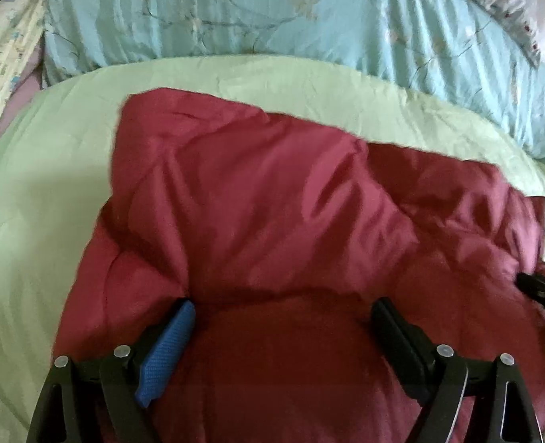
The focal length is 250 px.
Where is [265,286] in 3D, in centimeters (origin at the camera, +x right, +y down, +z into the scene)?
(-0.3, 2.8, 10.7)

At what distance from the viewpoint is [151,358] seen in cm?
6.5

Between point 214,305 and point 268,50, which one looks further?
point 268,50

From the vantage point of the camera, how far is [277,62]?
0.386 metres

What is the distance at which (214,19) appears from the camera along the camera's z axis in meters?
0.332

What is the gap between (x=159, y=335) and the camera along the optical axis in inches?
2.99

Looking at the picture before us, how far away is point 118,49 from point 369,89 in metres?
0.534

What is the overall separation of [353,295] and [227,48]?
46.3 cm

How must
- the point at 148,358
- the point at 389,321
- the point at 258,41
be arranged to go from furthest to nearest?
the point at 258,41
the point at 389,321
the point at 148,358

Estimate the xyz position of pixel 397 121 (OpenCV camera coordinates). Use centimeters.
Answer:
(21.6, -17.5, 37.2)

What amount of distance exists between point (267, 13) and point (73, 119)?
37.6cm

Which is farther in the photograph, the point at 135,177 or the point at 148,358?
the point at 135,177

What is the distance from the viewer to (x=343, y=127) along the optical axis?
14.62 inches

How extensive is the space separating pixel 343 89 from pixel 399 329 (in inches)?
17.18

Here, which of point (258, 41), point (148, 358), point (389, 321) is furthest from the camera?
point (258, 41)

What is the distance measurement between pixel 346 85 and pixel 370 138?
5.23 inches

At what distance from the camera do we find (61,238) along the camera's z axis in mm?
204

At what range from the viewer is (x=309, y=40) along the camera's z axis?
0.349 m

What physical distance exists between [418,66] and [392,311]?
605 mm

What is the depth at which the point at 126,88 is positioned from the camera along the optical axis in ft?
1.128

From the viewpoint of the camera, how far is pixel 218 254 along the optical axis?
10.6 cm

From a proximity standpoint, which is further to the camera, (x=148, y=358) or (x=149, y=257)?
(x=149, y=257)

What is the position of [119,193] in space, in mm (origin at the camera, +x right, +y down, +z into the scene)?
(-78, -15, 111)
